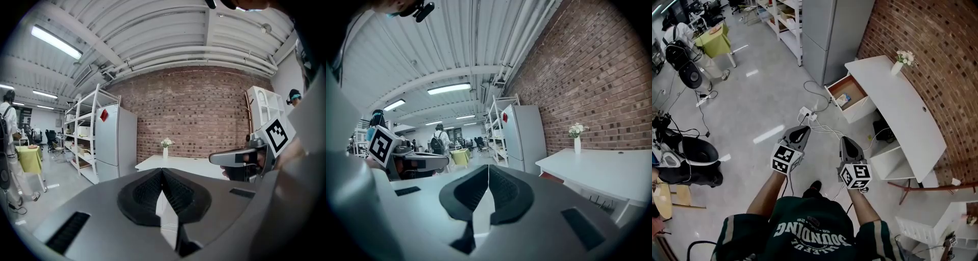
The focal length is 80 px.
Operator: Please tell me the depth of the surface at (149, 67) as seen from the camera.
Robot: Looks like 4.3 ft.
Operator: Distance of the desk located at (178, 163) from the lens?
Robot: Approximately 3.2 ft.
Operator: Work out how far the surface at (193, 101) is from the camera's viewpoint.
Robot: It's about 4.1 ft away.
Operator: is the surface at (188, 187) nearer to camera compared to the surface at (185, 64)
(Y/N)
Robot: Y.
